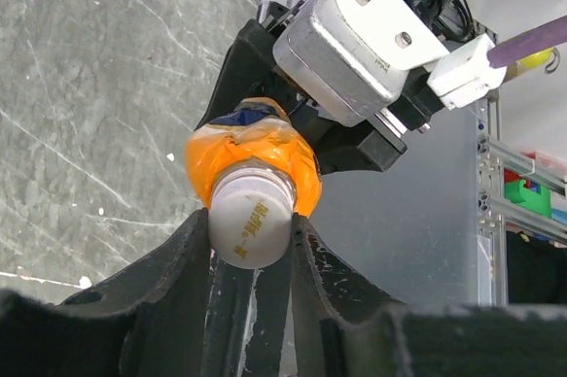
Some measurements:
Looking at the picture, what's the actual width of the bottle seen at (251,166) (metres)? 0.048 m
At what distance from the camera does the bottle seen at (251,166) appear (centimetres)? 15.1 cm
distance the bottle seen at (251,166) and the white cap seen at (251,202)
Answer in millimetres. 18 mm
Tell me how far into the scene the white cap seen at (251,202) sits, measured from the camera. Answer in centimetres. 13.7 cm
